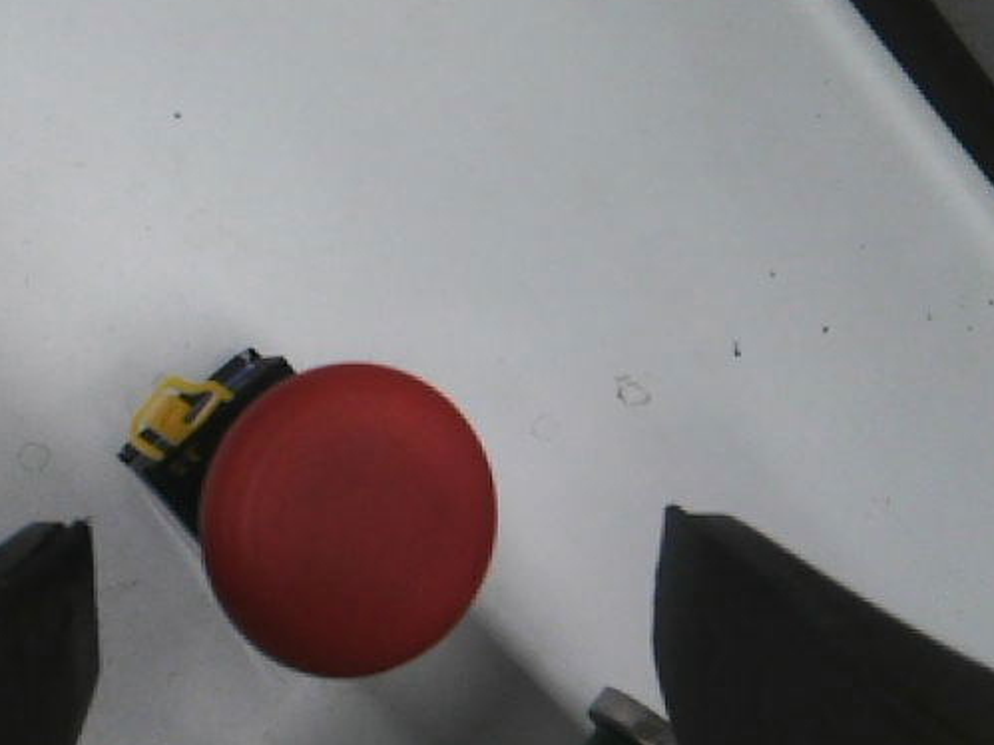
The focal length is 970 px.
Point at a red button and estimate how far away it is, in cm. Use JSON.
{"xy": [349, 510], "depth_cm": 12.1}
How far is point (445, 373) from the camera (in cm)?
21.0
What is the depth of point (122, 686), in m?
0.18
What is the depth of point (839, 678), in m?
0.08
